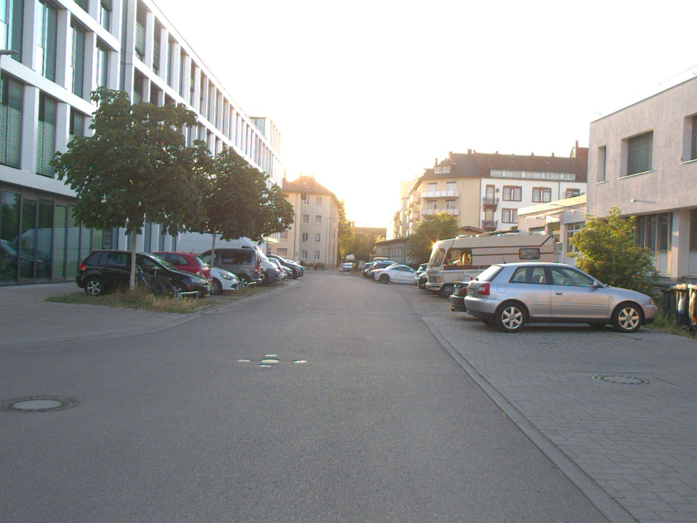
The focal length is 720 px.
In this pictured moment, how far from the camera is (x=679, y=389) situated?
29.0ft

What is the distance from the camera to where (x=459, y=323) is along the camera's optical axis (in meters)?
16.4

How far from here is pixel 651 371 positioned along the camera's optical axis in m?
10.2

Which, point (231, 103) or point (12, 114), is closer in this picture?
point (12, 114)

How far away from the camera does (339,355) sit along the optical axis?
1132cm

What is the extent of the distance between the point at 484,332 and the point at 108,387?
8.64 meters

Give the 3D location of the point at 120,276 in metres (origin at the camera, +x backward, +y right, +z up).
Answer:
(-22.41, -7.12, -0.45)

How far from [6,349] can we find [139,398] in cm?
503

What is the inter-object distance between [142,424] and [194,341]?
6.58 meters

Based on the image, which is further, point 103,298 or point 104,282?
point 104,282

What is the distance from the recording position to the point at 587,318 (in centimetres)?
1543

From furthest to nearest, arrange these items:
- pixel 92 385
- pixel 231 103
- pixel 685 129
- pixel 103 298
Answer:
pixel 231 103
pixel 685 129
pixel 103 298
pixel 92 385

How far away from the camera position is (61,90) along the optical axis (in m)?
27.3

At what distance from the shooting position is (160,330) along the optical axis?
14.7 metres

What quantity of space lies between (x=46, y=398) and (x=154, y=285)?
14037 mm

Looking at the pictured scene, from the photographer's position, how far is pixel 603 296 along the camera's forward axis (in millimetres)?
14952

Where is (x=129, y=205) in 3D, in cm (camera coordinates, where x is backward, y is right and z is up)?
(-1964, -600, 147)

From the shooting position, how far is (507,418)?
7.05 metres

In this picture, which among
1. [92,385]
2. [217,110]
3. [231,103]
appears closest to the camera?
[92,385]

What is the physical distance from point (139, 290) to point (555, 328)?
1141cm

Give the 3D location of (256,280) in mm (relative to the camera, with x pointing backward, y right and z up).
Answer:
(-32733, -4188, -836)

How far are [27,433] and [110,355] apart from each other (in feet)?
16.0

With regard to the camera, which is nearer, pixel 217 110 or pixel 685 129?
pixel 685 129
